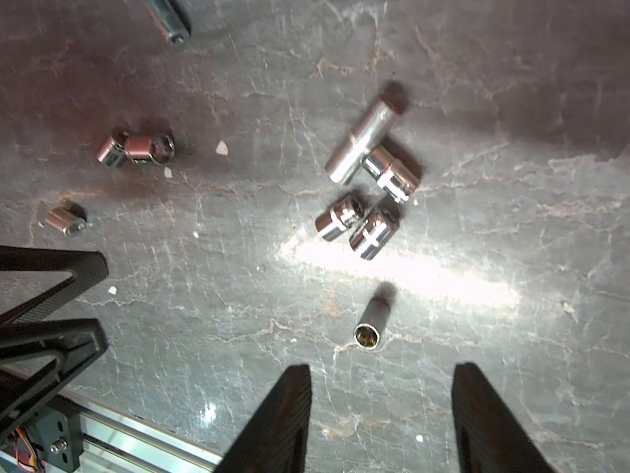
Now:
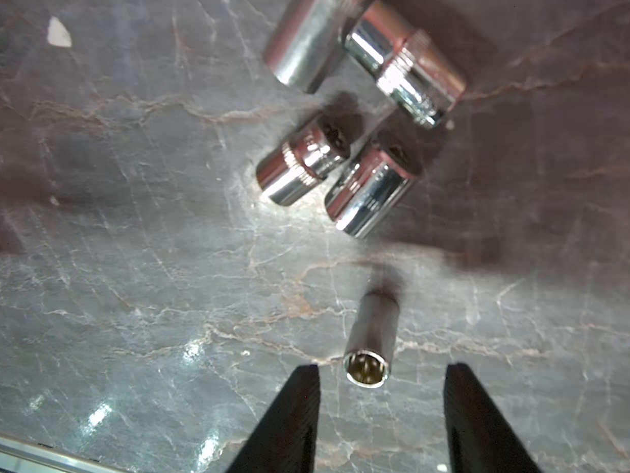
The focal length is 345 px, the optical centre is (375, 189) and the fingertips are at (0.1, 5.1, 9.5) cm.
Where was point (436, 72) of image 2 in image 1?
[405, 178]
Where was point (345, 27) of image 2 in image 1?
[363, 157]
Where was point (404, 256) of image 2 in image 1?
[392, 275]
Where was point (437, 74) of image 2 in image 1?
[405, 179]
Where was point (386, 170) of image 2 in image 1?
[381, 225]
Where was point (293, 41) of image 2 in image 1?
[339, 163]
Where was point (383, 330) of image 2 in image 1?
[380, 324]
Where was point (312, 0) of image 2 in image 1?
[348, 147]
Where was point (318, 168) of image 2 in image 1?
[347, 222]
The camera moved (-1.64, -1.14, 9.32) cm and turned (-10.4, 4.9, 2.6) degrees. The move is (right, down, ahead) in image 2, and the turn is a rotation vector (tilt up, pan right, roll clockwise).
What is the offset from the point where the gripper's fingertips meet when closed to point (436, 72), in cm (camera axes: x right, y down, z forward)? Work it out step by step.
Same point in image 1: (405, 178)
Lens distortion: small
Without the rotation = (405, 178) rotated by (10.4, -4.9, -2.6) degrees = (374, 114)
Parallax in x = 374 - 436 = -62 px
Pixels from centre = 374 - 375 = -1 px
Depth = (focal length * move right - pixels from centre * move ahead) / parallax = (345 * (-1.64) - (-1) * 9.32) / (-62) = (-565.8 - (-9.32)) / (-62) = -556.48 / (-62) = 9.0 cm
Right of the camera: about 1.6 cm
Down from the camera: about -2.8 cm
From the fingertips = (right, down, depth) - fingertips = (1.6, -2.8, 9.0) - (0.1, 5.1, 9.5) = (1.5, -7.9, -0.5) cm
Is that point where the fingertips would close? no
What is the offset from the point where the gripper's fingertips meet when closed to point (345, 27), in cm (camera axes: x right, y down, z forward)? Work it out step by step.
Same point in image 1: (363, 157)
Lens distortion: small, but non-square pixels can throw off triangulation
Estimated depth: about 8.3 cm
Right of the camera: about -0.7 cm
Down from the camera: about -3.6 cm
From the fingertips = (right, down, depth) - fingertips = (-0.7, -3.6, 8.3) - (0.1, 5.1, 9.5) = (-0.8, -8.7, -1.2) cm
Is that point where the fingertips would close? no
